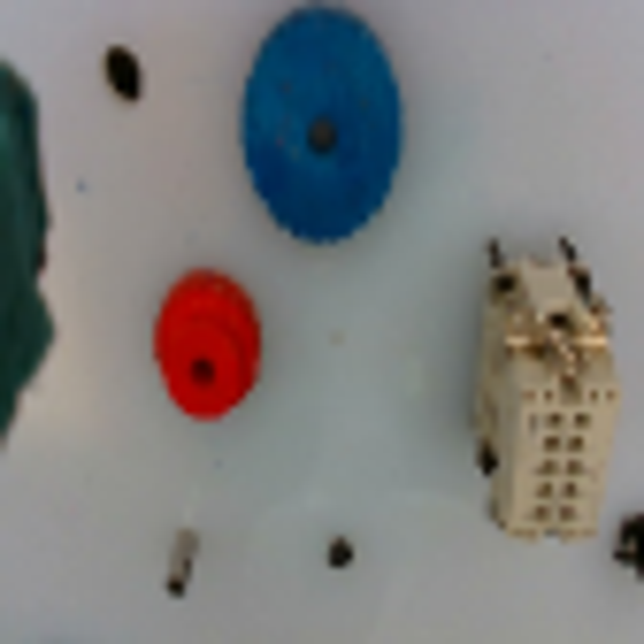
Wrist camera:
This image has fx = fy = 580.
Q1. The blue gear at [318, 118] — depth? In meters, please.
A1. 0.239m

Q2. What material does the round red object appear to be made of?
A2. The round red object appears to be made of plastic.

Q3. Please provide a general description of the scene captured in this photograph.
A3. Several objects are spread out on a pale, smooth surface, including a blue disc, a red disc and a cream block with rows of holes. Some small dark pieces lie among them, and a dark green object is partly visible at the left edge.

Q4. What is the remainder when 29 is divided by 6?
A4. The remainder is 5, because 6 multiplied by 4 equals 24 and 29 minus 24 equals 5.

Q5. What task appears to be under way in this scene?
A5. Possibly sorting or assembling mechanical parts.

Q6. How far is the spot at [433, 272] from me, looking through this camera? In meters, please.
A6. 0.271m

